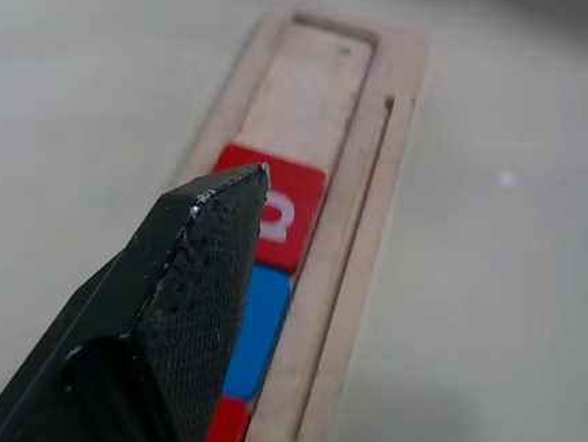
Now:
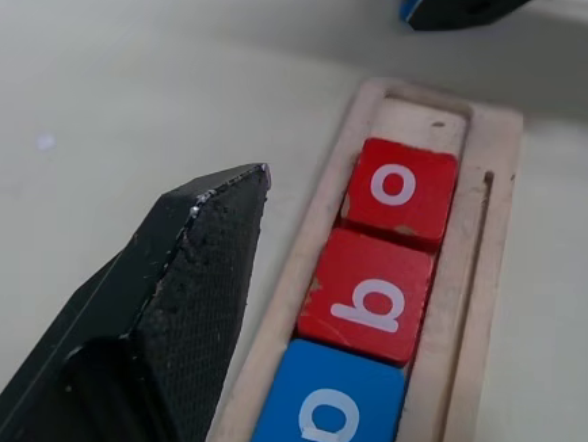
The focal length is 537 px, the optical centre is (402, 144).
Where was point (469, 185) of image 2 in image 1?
[369, 108]
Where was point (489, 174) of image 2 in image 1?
[390, 98]
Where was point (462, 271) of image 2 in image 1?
[356, 188]
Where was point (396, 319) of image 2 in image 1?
[286, 228]
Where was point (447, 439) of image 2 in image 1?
[330, 339]
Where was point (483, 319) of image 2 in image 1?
[373, 231]
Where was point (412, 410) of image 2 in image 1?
[298, 312]
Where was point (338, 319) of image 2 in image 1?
hidden
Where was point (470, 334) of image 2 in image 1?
[360, 245]
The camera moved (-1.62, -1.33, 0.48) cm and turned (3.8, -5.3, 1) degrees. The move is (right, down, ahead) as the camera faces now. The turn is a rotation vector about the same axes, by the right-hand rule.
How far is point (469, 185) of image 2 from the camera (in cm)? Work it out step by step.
In image 1: (369, 108)
Lens distortion: small
Corrected for the turn = (369, 108) rotated by (-3.8, 5.3, -1) degrees = (418, 144)
Disparity in x = 418 - 469 = -51 px
Pixels from centre = 418 - 402 = 16 px
Depth = (focal length × move right - pixels from centre × move ahead) / disparity = (537 × (-1.62) - 16 × 0.48) / (-51) = (-869.94 - 7.68) / (-51) = -877.62 / (-51) = 17.2 cm
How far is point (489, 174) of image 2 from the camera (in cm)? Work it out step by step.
In image 1: (390, 98)
Lens distortion: small
Corrected for the turn = (390, 98) rotated by (-3.8, 5.3, -1) degrees = (439, 133)
Disparity in x = 439 - 489 = -50 px
Pixels from centre = 439 - 402 = 37 px
Depth = (focal length × move right - pixels from centre × move ahead) / disparity = (537 × (-1.62) - 37 × 0.48) / (-50) = (-869.94 - 17.76) / (-50) = -887.7 / (-50) = 17.8 cm
